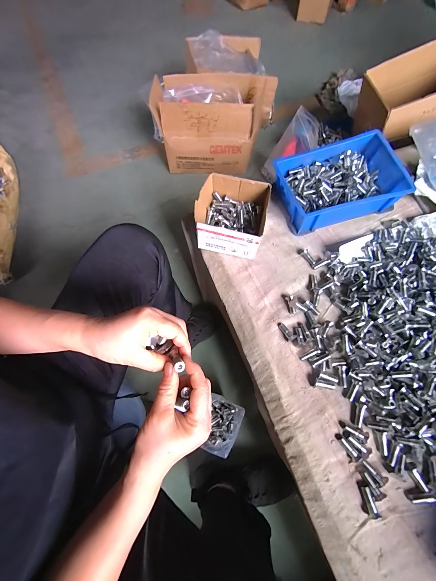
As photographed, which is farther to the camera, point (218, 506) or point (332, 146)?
point (332, 146)

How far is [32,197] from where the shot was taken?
1058 mm

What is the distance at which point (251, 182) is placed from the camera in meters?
0.508

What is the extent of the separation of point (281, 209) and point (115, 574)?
0.645 meters

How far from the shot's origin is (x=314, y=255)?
526 millimetres

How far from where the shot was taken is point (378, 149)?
54.2cm

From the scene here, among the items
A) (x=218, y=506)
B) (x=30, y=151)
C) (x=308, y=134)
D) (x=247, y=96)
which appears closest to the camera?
(x=218, y=506)

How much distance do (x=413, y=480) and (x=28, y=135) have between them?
1915 millimetres

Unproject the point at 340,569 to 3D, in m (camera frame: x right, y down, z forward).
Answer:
(0.172, 0.391, 0.332)

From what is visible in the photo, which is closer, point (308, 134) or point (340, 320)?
point (340, 320)

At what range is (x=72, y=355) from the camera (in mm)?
386

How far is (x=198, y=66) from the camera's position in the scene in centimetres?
109.0

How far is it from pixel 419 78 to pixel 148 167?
1.048 m

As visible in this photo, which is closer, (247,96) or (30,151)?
(247,96)

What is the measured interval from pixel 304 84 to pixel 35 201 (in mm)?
1759

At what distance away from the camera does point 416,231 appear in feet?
1.801

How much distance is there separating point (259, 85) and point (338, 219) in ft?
2.685

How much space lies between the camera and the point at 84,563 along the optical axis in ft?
0.714

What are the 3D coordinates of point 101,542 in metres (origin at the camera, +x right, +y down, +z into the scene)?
(-0.109, 0.237, 0.222)

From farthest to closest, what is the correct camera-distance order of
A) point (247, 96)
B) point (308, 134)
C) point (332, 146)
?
point (247, 96)
point (308, 134)
point (332, 146)

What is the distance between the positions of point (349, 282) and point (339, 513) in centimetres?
38.1

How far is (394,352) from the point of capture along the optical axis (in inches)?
16.23

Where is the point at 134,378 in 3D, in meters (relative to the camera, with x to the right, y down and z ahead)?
(-0.186, 0.197, 0.529)
